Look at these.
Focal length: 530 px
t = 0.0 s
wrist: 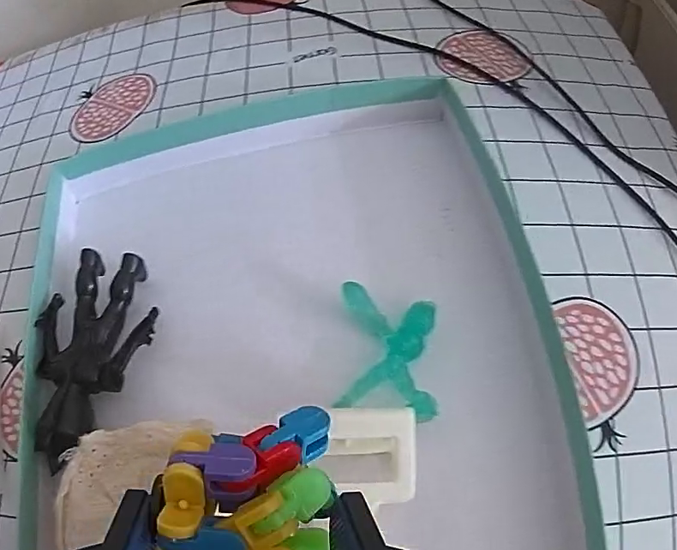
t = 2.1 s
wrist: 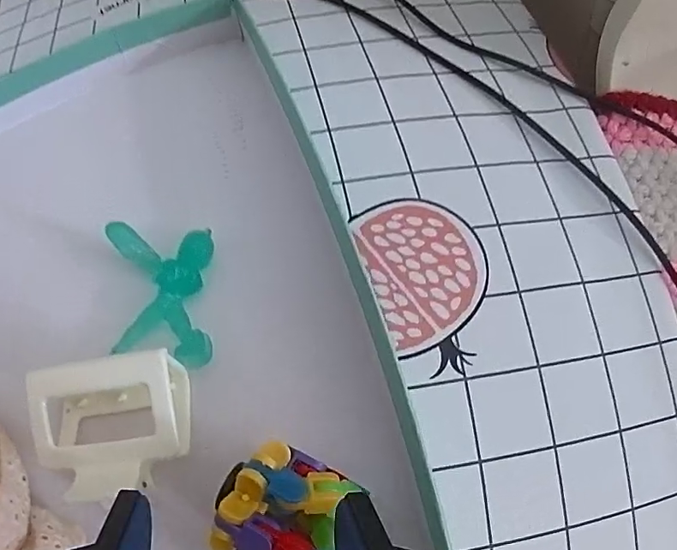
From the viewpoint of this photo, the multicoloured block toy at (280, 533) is 12.7 cm away.
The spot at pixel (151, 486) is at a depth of 16.3 cm.
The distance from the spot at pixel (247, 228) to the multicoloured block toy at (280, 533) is 11.8 cm.
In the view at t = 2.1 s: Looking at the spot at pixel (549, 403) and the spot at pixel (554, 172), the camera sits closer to the spot at pixel (549, 403).
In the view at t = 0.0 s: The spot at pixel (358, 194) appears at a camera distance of 27.2 cm.
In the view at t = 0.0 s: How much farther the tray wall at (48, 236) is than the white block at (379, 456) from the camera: 7.0 cm.
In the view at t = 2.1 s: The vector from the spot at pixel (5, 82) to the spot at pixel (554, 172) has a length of 26.9 cm.
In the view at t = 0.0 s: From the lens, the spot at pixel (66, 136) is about 33.3 cm away.
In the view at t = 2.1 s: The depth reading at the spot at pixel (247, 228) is 20.5 cm.
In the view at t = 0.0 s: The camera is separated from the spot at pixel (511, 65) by 32.5 cm.
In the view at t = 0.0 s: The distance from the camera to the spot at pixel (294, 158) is 28.8 cm.
